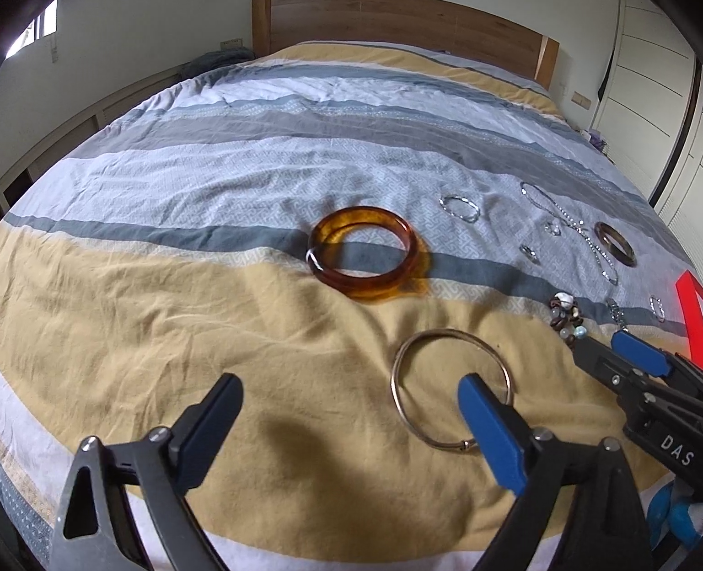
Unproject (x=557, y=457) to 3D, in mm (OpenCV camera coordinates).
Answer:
(53, 43, 47)

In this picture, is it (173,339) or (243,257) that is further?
(243,257)

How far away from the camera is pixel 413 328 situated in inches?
6.03

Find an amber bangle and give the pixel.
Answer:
(366,257)

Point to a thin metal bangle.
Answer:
[452, 390]

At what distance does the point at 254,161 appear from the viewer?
10.57 inches

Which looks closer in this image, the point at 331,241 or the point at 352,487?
the point at 352,487

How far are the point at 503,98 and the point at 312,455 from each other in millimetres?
1380

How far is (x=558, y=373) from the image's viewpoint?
13.7 centimetres

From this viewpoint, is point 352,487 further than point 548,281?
No

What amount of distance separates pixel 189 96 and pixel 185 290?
31.46 inches

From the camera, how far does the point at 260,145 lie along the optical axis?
11.74 inches

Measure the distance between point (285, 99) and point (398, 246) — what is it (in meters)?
0.470

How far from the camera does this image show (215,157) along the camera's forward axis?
0.921ft

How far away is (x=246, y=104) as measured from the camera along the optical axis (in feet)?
1.498

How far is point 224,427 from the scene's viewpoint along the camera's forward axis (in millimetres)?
84

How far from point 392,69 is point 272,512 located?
1.265 m

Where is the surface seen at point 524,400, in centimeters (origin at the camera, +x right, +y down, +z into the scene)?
(9.7, 6.3, 12.5)

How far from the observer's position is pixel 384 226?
0.204m
